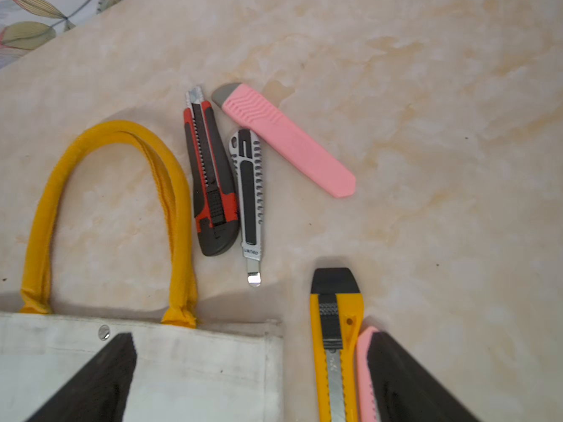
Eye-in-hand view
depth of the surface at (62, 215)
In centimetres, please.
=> around 27 cm
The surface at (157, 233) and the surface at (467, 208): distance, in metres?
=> around 0.27 m
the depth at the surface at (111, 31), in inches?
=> around 13 in
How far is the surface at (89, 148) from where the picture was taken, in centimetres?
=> around 28 cm
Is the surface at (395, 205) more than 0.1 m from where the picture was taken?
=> yes
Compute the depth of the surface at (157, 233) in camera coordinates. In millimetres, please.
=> around 260 mm
